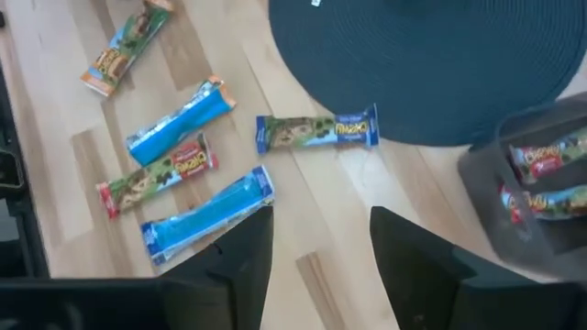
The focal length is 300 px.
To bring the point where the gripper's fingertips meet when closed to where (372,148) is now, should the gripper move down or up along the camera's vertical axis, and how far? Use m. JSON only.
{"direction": "up", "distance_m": 0.039}

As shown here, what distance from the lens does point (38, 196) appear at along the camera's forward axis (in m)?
0.322

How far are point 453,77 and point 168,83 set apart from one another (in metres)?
0.330

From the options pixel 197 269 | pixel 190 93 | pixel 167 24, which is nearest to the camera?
pixel 197 269

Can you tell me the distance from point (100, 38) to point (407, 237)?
43.8 centimetres

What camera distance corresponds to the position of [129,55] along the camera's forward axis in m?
0.346

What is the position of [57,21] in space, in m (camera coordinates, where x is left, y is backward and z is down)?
(0.303, -0.378, -0.187)

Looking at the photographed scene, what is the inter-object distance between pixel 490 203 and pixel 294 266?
19.2 cm

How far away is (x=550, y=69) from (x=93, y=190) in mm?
529

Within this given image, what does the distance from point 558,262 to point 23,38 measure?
0.606 m

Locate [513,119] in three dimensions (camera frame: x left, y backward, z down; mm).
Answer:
(-189, -254, -41)

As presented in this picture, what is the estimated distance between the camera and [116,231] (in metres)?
0.311

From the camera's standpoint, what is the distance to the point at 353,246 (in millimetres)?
299

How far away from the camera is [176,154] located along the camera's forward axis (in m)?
0.309

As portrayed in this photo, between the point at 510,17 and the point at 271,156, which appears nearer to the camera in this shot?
the point at 271,156

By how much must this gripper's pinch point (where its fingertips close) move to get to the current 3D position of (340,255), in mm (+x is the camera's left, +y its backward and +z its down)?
(-36, -188, 69)

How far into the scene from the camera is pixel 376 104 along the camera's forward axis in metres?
0.333

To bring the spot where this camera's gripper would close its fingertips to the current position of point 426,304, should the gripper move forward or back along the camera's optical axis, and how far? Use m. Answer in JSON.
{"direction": "back", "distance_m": 0.040}

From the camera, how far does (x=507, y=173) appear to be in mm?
236

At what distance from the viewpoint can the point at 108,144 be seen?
33.4cm

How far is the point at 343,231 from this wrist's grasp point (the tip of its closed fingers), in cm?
20.3

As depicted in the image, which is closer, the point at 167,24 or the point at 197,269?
the point at 197,269

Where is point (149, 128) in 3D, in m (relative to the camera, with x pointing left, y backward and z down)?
(0.150, -0.308, -0.040)

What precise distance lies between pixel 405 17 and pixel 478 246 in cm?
27.2

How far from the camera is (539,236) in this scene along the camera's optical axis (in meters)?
0.221

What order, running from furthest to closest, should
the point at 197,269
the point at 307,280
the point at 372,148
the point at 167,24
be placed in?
the point at 167,24, the point at 372,148, the point at 307,280, the point at 197,269

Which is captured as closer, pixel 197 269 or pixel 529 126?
pixel 197 269
